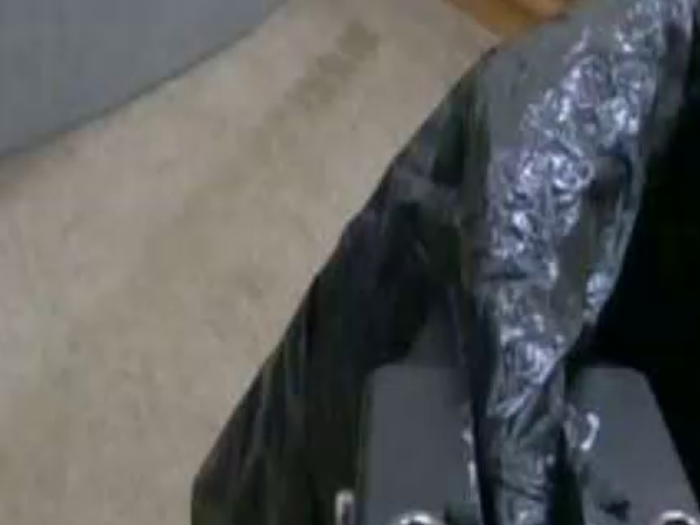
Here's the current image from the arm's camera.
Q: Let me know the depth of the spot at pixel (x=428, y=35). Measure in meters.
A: 1.176 meters
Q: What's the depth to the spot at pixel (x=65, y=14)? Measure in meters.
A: 0.715 meters
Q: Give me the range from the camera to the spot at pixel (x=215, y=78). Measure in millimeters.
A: 916 millimeters
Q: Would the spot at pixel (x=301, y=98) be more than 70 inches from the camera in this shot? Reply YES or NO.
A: NO
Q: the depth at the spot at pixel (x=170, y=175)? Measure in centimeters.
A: 78.9 centimeters
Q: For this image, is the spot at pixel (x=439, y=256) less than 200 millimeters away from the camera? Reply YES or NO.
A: YES
